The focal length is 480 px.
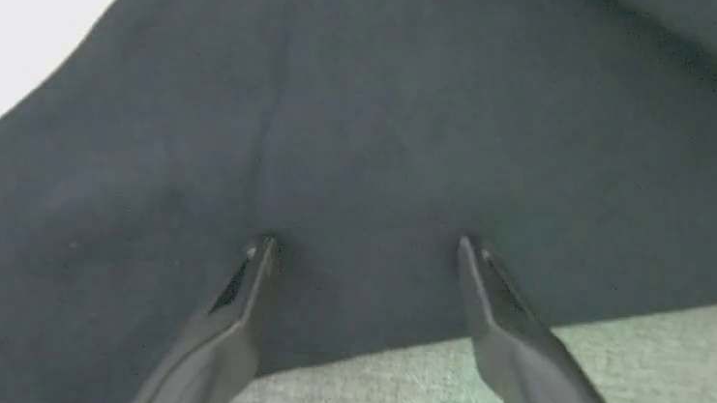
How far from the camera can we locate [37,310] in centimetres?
10.4

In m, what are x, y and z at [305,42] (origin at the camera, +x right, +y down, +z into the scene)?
(-0.011, -0.034, 0.100)

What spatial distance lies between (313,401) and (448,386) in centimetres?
3.1

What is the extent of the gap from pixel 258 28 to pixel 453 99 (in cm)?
4.3

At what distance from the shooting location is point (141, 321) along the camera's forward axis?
0.345ft

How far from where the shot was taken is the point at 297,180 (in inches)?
3.94

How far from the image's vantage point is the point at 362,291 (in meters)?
0.104

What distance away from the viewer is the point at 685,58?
0.099 m

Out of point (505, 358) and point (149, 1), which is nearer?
point (505, 358)

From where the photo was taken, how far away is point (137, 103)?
100 millimetres

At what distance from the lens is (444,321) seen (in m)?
0.105

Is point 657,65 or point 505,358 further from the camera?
point 657,65

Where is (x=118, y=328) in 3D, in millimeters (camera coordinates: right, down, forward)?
(-52, 28, 105)

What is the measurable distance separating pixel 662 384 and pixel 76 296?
132 mm

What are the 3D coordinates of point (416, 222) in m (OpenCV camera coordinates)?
(0.012, 0.005, 0.101)

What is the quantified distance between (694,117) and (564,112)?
29mm

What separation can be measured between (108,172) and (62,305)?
0.032 meters

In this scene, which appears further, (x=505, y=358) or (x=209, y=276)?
(x=209, y=276)

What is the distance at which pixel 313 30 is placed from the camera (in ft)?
0.327

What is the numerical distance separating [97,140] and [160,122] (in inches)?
0.54

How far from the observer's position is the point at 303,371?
4.35 inches
